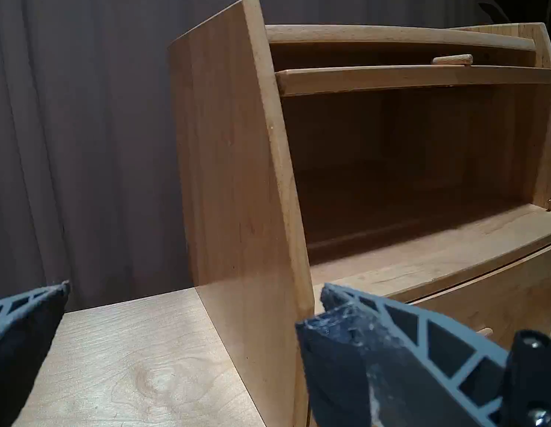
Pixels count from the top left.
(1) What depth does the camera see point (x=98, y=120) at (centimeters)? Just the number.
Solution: 92
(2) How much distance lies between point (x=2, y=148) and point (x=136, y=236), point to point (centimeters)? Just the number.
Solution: 46
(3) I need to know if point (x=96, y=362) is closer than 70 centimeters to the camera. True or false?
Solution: True.
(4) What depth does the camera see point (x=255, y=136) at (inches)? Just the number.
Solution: 11
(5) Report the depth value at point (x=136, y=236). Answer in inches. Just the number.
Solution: 42
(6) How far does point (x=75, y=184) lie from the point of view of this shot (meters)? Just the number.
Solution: 0.94
